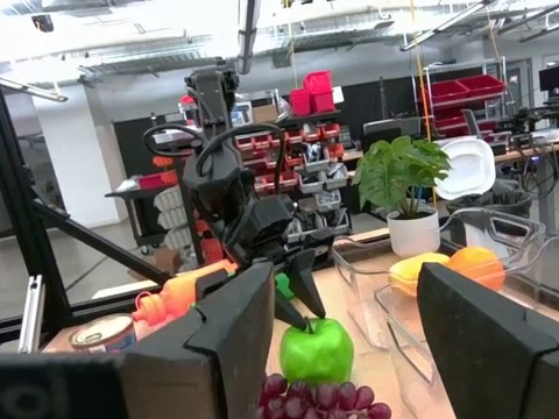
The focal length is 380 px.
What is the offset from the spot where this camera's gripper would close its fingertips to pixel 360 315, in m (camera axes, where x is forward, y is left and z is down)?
(0.372, -0.086, 0.119)

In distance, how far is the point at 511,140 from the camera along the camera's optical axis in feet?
8.944

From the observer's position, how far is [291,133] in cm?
230.5

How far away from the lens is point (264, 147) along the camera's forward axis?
2.329 metres

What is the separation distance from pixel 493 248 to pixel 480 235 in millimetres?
40

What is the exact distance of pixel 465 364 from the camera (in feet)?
0.248

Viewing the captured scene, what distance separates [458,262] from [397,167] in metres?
0.219

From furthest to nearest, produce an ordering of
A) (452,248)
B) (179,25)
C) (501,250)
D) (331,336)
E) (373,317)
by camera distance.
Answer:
(179,25) → (452,248) → (501,250) → (373,317) → (331,336)

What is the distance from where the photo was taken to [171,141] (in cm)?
263.3

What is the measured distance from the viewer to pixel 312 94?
219.0 centimetres

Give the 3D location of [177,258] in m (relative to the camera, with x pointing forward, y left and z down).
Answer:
(2.933, 0.767, 0.377)

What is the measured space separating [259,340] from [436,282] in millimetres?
44

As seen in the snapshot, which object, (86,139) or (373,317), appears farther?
(86,139)

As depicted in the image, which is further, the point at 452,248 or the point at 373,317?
the point at 452,248

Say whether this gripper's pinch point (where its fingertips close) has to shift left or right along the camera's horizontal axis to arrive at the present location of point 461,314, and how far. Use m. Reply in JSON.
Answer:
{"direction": "right", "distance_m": 0.019}

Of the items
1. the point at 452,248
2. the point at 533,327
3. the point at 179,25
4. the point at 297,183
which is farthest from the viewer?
the point at 179,25

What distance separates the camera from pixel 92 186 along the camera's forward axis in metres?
4.999

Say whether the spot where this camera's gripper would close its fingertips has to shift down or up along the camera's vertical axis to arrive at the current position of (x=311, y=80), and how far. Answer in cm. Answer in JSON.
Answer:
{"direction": "up", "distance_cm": 76.1}

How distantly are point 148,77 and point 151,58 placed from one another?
27.9 centimetres

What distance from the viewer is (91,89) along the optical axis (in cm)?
489.6

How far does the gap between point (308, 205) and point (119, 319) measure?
6.079 ft

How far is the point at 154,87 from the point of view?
16.069ft

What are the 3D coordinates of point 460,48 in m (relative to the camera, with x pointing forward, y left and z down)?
(4.715, -2.353, -2.096)

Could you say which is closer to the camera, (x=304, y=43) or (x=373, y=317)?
(x=373, y=317)

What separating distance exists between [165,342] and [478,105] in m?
4.150

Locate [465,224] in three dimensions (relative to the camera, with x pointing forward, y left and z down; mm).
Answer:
(689, -352, 28)

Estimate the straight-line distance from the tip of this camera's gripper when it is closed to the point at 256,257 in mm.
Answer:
333
